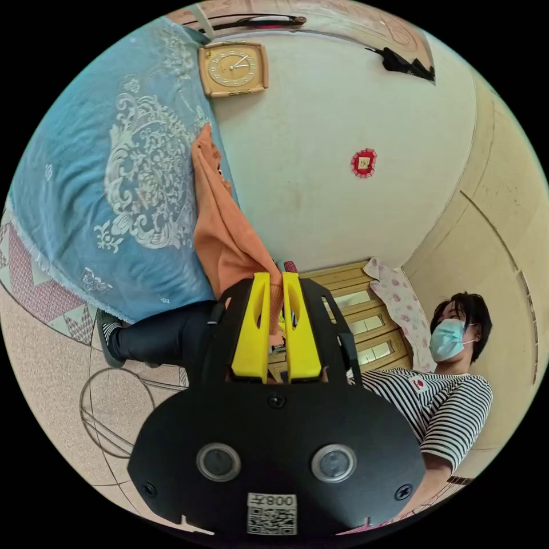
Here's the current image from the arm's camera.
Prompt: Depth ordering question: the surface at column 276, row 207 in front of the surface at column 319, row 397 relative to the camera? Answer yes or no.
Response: No

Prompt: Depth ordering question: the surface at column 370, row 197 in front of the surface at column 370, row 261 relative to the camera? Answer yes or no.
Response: Yes

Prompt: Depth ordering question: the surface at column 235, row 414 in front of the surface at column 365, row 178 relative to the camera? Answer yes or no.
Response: Yes

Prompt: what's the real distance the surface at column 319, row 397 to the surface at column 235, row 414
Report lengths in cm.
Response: 3.0 centimeters

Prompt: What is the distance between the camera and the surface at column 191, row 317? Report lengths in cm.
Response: 37.8 centimeters

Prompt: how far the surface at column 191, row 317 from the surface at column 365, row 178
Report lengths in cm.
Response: 161.7 centimeters

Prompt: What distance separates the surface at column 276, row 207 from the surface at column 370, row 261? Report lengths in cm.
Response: 170.0 centimeters

